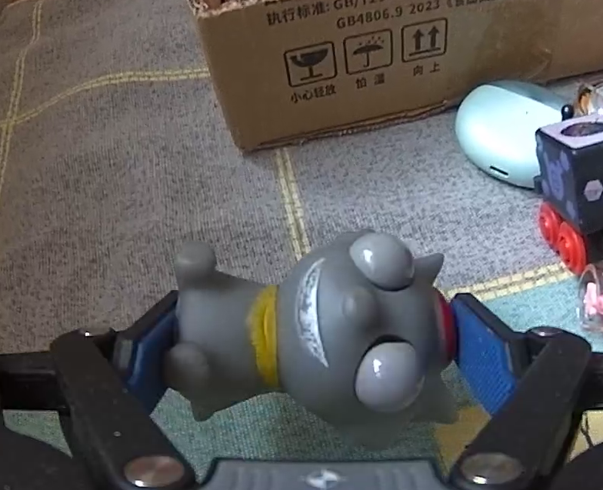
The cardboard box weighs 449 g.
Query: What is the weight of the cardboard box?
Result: 449 g
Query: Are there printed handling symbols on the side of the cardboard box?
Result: Yes, the box has printed handling symbols on its side.
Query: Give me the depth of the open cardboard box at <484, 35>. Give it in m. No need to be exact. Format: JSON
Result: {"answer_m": 0.21}
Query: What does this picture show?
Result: A gripper with blue pads holds a grey cartoon-like animal toy above a patterned cloth, with a cardboard box and other small items nearby.
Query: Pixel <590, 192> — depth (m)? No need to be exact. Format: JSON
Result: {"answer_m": 0.15}
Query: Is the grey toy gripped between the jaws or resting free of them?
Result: Gripped between the jaws
